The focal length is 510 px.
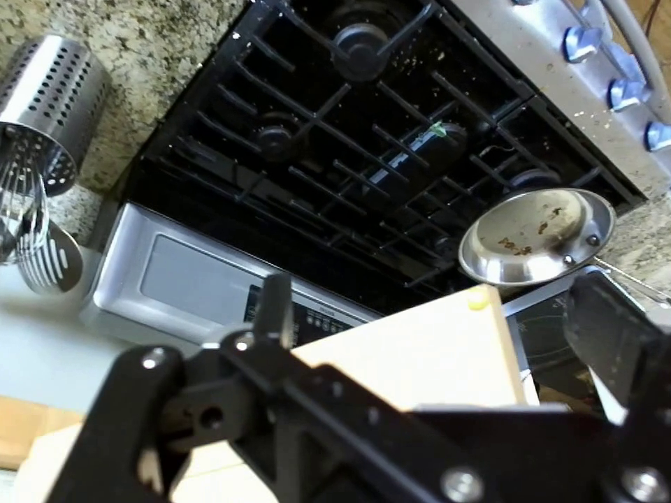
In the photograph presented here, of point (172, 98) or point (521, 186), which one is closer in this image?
point (172, 98)

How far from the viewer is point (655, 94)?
0.834 meters

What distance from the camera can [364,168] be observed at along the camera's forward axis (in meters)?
0.850

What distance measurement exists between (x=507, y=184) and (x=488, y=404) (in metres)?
0.732

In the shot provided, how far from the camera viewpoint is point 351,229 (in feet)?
3.167

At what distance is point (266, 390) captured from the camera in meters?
0.096

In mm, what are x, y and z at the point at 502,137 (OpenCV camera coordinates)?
(264, -180, 810)

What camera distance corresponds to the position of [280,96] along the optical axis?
28.51 inches

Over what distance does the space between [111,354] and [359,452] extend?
0.782m

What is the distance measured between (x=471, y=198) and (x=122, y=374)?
868 millimetres

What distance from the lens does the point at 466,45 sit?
0.681 meters

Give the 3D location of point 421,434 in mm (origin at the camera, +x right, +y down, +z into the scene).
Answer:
(13, 28, 77)

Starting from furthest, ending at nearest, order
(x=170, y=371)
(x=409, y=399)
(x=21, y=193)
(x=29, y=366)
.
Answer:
(x=29, y=366)
(x=21, y=193)
(x=409, y=399)
(x=170, y=371)

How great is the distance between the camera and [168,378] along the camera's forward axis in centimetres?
10.1

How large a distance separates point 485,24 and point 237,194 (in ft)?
1.514

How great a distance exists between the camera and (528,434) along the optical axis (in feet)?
0.292

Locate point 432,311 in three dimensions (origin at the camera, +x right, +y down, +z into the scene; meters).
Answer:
(0.047, 0.029, 0.248)

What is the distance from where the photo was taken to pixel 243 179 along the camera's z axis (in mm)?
854

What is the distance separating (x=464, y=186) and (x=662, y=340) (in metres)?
0.796

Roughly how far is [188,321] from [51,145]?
0.280 m

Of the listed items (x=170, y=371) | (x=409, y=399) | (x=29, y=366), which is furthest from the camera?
(x=29, y=366)

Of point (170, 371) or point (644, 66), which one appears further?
point (644, 66)

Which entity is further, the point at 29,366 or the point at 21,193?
the point at 29,366
